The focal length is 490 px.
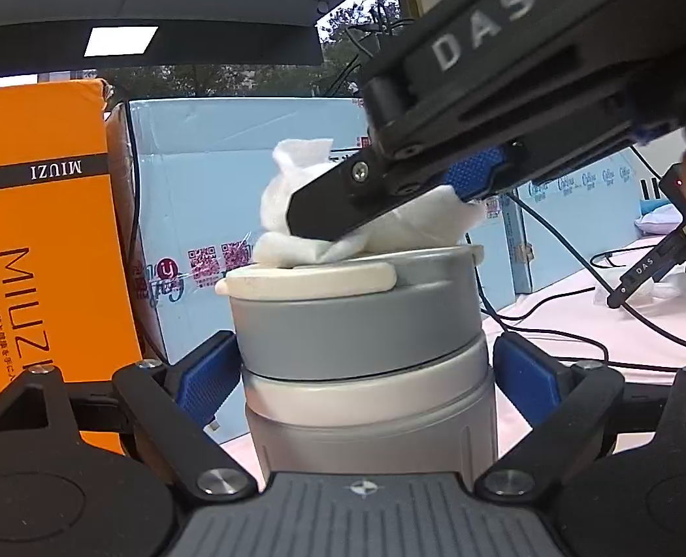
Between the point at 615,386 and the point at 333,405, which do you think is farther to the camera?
the point at 333,405

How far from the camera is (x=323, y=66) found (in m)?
3.767

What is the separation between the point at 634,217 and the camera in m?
0.886

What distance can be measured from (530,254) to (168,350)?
0.530 m

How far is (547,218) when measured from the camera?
704mm

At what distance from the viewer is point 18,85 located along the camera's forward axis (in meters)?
0.253

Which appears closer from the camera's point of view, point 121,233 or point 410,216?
point 410,216

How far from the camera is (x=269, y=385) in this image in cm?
11.9

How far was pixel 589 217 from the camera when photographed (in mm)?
776

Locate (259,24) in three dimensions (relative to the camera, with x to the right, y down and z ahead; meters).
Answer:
(-0.728, -2.122, 3.697)

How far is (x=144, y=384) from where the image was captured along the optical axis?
0.097 m

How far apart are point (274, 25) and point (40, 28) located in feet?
6.456

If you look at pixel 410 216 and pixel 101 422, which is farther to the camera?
pixel 410 216

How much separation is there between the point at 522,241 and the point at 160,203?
0.511 metres

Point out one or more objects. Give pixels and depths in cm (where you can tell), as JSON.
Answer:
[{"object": "cloth", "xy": [279, 249]}, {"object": "grey cylindrical container", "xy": [364, 371], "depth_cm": 11.1}]

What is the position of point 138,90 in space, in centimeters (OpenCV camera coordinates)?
(-158.4, -139.6, 331.9)

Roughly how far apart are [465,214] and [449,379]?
55 mm

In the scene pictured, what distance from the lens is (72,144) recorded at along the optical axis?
28.4cm
